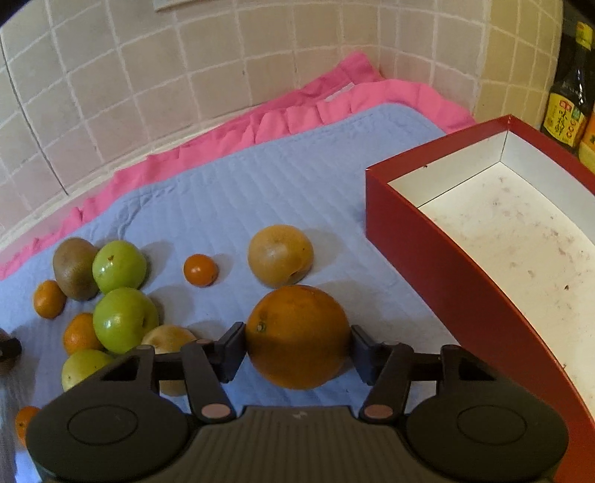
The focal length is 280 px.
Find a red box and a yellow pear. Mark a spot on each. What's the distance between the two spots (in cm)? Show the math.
Red box: at (439, 268), depth ≈ 15.3 cm
Yellow pear: at (279, 255), depth ≈ 17.9 cm
Gap in the image plane ≈ 9.7 cm
Depth gap = 17.9 - 15.3 = 2.6 cm
Total distance = sqrt(gap in the image plane^2 + depth gap^2) = sqrt(9.7^2 + 2.6^2) = 10.0 cm
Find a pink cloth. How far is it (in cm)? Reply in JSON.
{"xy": [334, 100], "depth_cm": 34.7}
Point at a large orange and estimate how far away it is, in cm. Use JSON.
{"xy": [297, 336], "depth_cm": 11.7}
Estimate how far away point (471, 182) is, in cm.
24.6
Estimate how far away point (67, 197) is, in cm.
29.2
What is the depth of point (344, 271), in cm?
20.4
